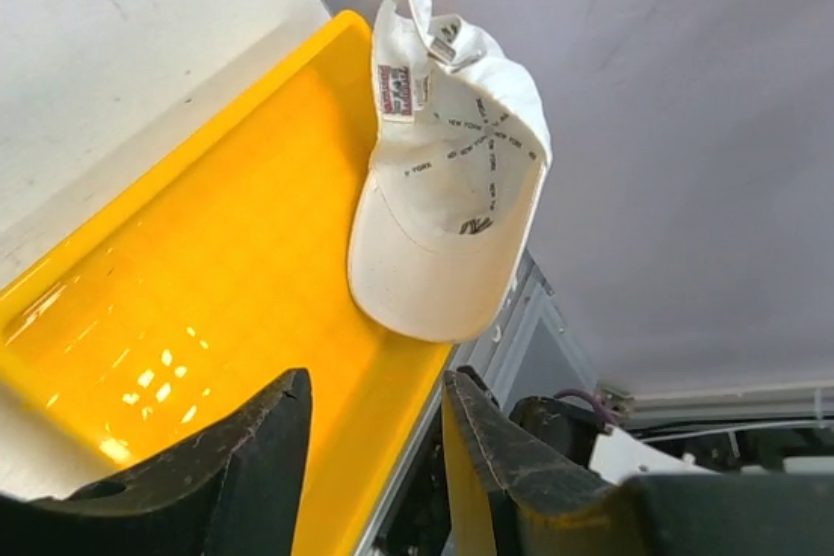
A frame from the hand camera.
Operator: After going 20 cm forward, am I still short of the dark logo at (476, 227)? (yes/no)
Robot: Yes.
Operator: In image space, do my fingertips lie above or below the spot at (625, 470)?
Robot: Above.
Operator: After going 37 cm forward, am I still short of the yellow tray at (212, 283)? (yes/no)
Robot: No.
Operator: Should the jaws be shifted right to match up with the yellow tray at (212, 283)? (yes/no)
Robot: No.
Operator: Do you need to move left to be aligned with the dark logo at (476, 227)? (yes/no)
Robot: No.
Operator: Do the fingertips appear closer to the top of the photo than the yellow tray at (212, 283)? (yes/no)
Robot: No.
